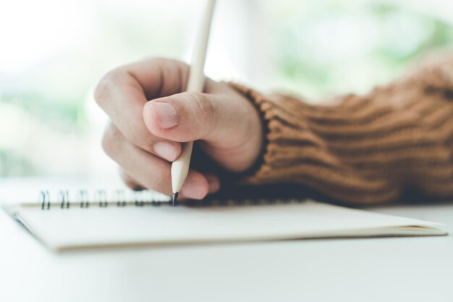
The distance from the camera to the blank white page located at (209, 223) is 34.6 cm.
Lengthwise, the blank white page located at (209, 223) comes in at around 19.5 cm.
